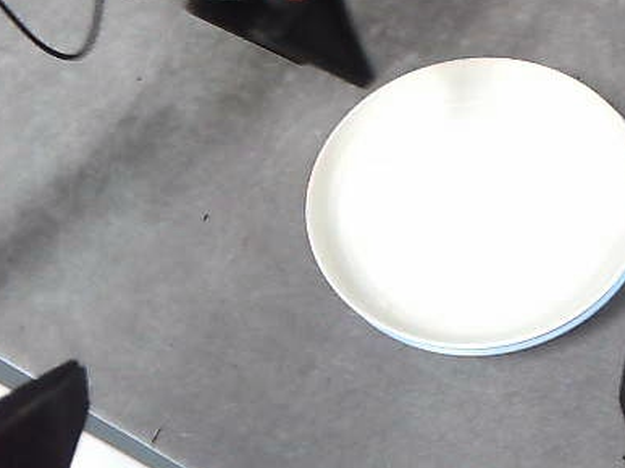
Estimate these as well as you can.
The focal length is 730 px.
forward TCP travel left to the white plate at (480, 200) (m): 0.327
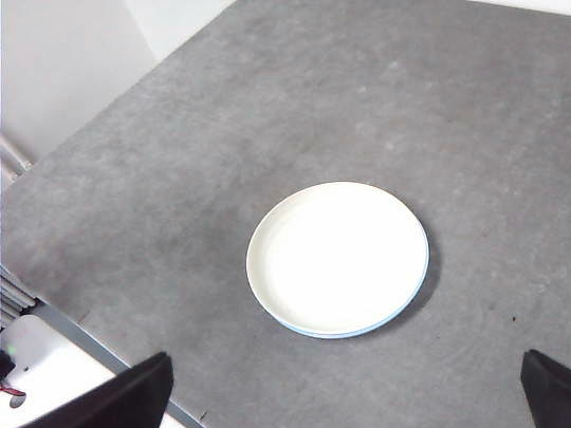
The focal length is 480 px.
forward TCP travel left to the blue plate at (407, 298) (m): 0.342
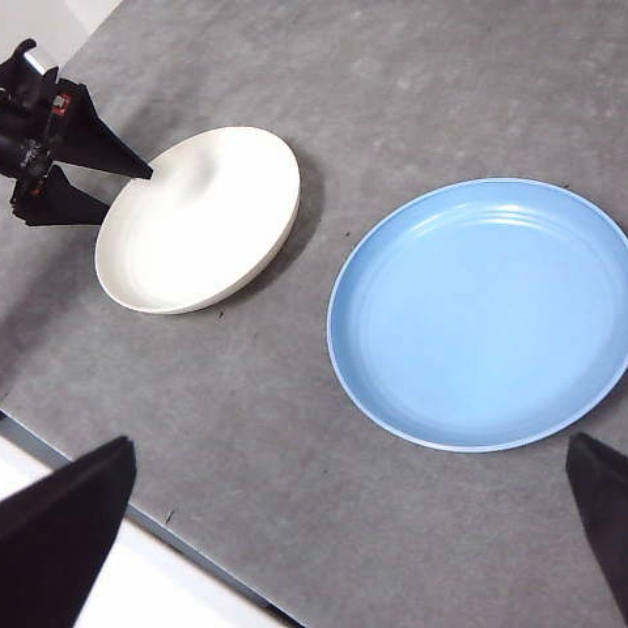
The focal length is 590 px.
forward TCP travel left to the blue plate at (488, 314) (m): 0.257
